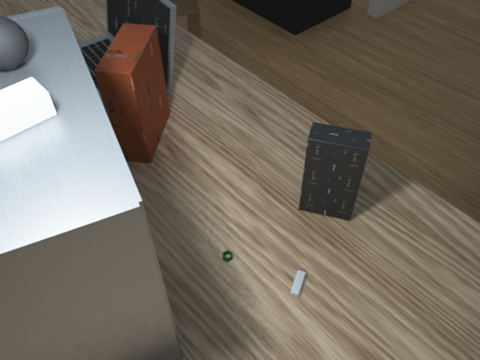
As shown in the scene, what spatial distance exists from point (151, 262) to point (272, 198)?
0.418 m

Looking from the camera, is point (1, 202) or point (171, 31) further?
point (171, 31)

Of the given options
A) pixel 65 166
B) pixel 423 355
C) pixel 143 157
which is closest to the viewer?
pixel 65 166

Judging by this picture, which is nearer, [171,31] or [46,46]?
[46,46]

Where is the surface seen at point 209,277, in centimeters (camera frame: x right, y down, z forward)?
(-4.8, 15.4, 72.8)

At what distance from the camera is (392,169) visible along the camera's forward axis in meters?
0.880

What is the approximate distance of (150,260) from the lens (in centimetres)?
44.5

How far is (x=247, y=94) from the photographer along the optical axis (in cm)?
104.4

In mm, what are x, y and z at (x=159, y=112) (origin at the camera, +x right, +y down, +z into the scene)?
(-161, -135, 920)

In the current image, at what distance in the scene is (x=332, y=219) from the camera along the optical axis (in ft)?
2.634

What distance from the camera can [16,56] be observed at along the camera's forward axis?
499 millimetres

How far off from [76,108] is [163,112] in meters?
0.476

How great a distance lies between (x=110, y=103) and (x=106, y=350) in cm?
43.1

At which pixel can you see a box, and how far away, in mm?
[333, 169], 722 mm

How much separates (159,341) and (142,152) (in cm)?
40.9

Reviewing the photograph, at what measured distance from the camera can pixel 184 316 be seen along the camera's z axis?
0.686 metres

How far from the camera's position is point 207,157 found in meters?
0.909

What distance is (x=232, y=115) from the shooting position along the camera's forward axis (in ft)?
3.266
